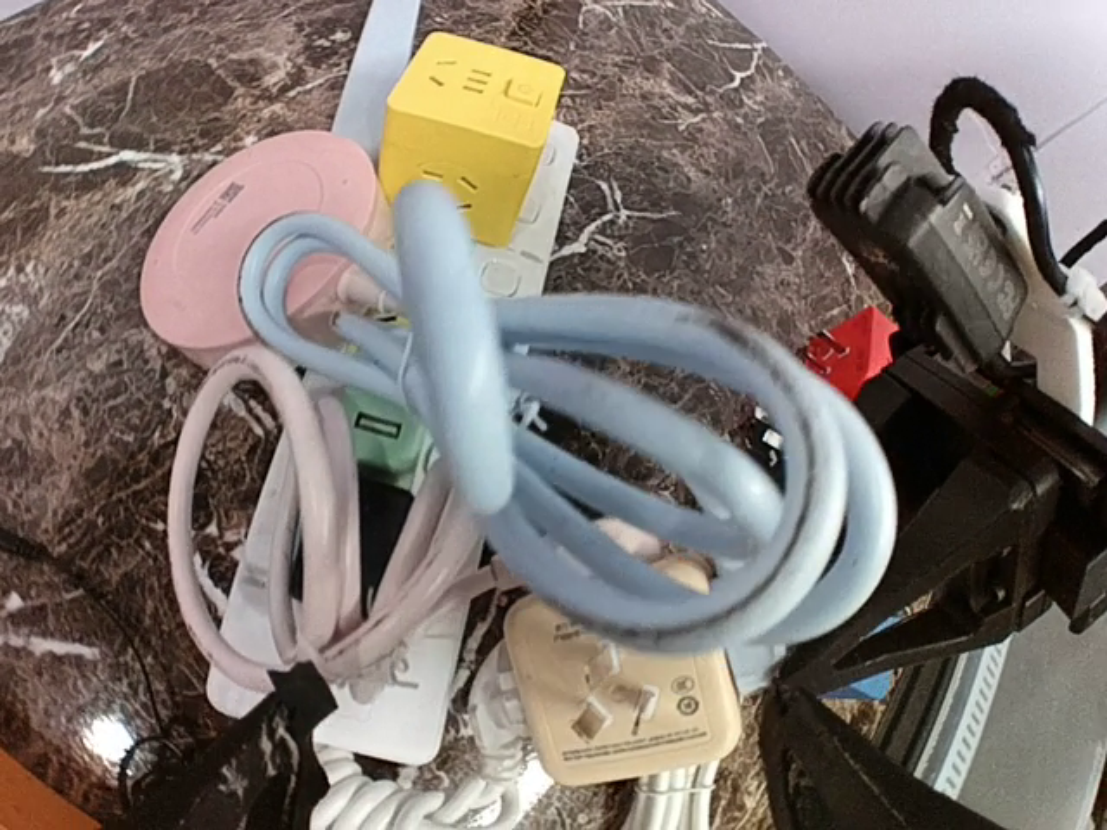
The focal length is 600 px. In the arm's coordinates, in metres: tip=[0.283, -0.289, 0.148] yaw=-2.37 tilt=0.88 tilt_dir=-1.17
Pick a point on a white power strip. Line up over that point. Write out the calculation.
White power strip: at (398, 727)
Where the gripper would land: (430, 691)
Offset right in the image ≈ -0.010 m
Offset up in the image ≈ -0.012 m
Image right, in the arm's axes = (cos(yaw), sin(yaw)) = (cos(-2.37), sin(-2.37)) = (-0.717, -0.697)
Image up, in the arm's axes = (-sin(yaw), cos(yaw)) = (0.697, -0.717)
Move = offset right · image right + offset up · image up = -0.010 · (-0.717, -0.697) + (-0.012) · (0.697, -0.717) = (-0.001, 0.016) m
Goal = tip + move = (0.283, -0.289) + (-0.001, 0.016) = (0.282, -0.273) m
Length of the move = √((-0.001)² + 0.016²) = 0.016 m
Already lined up (within 0.02 m)? 0.016 < 0.02, so yes
